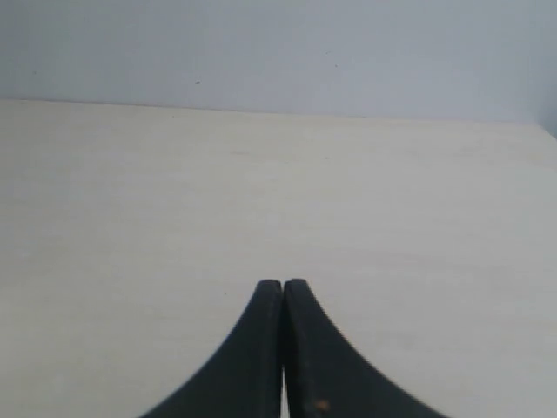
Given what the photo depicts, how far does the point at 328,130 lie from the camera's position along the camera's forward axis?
650 mm

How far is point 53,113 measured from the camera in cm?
63.7

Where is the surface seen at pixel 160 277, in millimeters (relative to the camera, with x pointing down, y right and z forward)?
(75, -102, 376)

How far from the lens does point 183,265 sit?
0.39m

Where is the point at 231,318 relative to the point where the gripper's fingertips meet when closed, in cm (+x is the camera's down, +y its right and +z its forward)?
(6.8, -3.8, 22.4)

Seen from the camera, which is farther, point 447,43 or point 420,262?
point 447,43

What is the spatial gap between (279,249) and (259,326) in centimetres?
32.7

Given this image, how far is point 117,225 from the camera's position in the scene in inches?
16.98

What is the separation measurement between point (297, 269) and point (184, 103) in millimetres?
393

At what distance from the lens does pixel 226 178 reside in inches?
20.44

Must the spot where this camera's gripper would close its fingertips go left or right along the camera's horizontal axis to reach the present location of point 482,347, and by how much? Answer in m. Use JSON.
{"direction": "right", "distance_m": 0.157}

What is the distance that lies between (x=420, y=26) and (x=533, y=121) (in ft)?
0.85

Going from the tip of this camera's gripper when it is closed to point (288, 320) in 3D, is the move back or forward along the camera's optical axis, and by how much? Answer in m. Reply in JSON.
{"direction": "back", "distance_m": 0.025}

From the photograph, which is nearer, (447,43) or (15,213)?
(15,213)

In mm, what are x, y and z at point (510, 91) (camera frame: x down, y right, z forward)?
(-154, 363, 675)

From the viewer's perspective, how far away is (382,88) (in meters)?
0.67

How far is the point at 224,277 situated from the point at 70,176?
24.6cm

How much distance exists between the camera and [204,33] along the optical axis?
2.039ft

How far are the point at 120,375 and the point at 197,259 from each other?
12.3 cm

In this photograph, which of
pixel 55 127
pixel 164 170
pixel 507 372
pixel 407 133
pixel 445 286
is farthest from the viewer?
pixel 407 133

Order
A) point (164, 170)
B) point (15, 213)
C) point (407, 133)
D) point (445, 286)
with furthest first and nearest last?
point (407, 133)
point (164, 170)
point (15, 213)
point (445, 286)

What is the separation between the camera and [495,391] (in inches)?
11.94

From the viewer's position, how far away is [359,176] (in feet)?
1.78

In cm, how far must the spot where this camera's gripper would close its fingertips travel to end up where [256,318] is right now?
2.8

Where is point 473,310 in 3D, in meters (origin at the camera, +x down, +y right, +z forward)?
(0.101, 0.165, 0.365)

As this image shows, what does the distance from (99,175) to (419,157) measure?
1.362 ft

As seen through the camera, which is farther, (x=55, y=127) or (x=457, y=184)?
(x=55, y=127)
